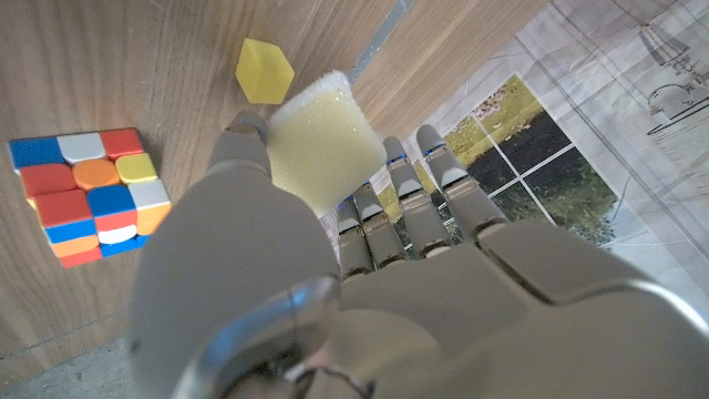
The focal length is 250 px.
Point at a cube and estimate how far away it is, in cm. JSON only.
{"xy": [264, 72], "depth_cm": 15.2}
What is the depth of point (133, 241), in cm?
17.0
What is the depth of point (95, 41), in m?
0.12
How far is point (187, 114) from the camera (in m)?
0.18
